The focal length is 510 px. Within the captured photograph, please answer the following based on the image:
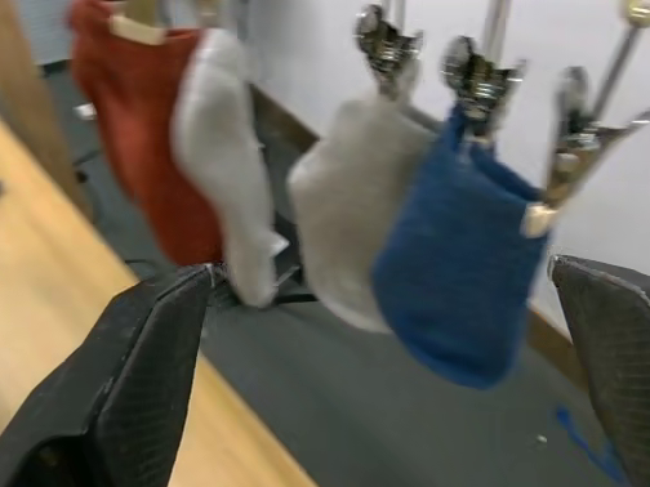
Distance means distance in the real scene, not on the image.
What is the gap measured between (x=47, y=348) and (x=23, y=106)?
341mm

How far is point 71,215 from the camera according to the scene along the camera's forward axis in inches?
15.97

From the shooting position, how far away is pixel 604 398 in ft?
0.274

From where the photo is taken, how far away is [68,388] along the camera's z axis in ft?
0.214

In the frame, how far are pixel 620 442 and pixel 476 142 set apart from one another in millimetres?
196

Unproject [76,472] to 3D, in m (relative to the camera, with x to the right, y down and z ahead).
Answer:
(-0.030, 0.028, 0.063)

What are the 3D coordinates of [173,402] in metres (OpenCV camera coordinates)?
(-0.024, 0.026, 0.083)

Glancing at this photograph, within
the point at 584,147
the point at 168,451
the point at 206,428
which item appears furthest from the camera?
the point at 206,428

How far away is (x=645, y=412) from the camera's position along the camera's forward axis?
2.84 inches

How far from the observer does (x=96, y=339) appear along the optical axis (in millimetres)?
73

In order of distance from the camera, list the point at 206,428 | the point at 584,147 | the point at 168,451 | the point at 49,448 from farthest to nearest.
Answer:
the point at 206,428
the point at 584,147
the point at 168,451
the point at 49,448

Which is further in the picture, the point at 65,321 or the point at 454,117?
the point at 65,321

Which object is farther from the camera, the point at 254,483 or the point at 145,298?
the point at 254,483

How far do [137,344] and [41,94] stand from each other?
576 mm

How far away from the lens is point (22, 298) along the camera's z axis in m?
0.352

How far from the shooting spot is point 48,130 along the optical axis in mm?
566

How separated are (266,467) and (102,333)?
23.6cm

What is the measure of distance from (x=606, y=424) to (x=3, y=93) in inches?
24.46

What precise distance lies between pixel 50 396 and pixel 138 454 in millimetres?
15

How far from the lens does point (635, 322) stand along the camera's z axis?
0.247 ft

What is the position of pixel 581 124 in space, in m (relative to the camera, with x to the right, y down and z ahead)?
(0.112, -0.052, 0.211)

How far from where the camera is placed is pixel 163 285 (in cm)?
8.7

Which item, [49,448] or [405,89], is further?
[405,89]
